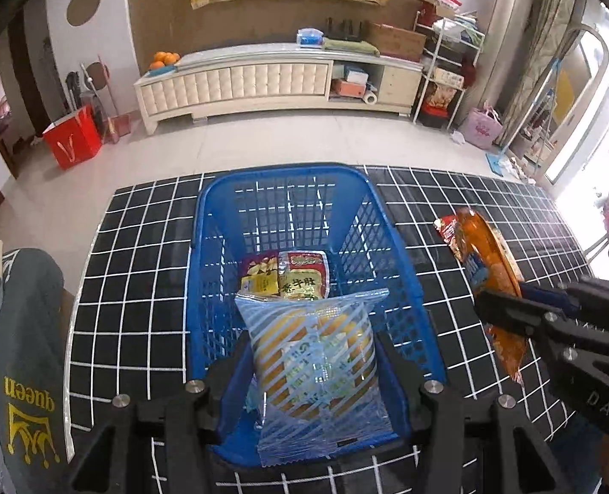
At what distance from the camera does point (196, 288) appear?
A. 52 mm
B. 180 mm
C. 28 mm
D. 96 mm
B

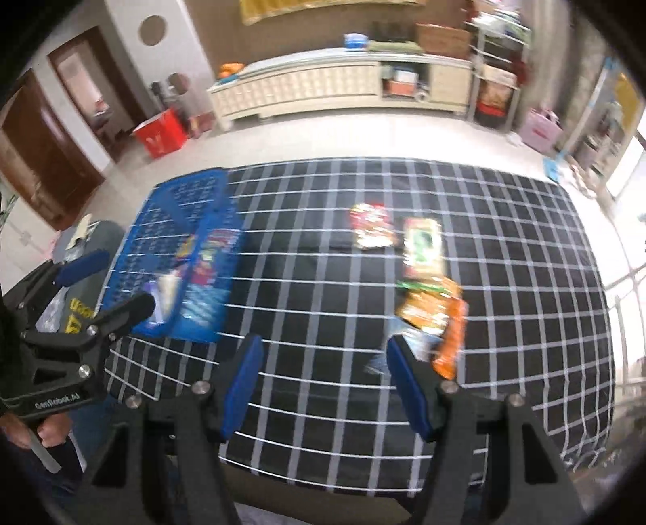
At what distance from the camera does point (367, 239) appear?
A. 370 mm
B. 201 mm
A

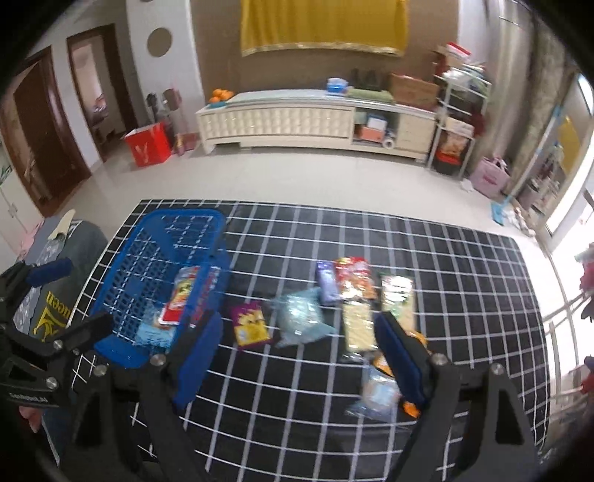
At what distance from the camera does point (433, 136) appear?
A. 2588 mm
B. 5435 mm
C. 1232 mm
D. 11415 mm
C

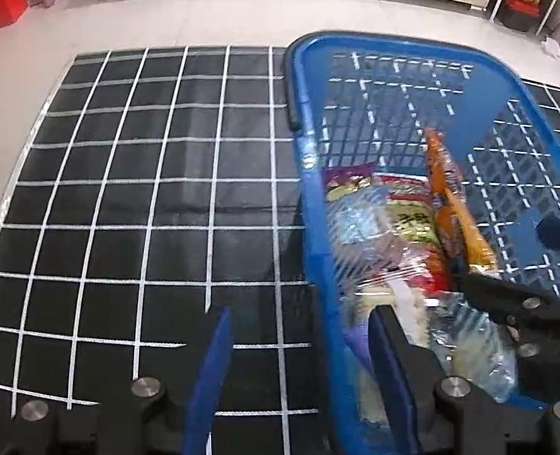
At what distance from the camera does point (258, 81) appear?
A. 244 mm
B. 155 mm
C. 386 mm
C

